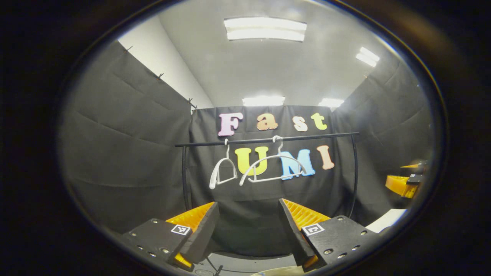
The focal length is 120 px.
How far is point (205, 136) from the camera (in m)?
1.391
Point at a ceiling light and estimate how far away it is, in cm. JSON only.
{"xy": [261, 101], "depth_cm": 321.7}
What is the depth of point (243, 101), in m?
3.457
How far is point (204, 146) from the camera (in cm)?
130.5
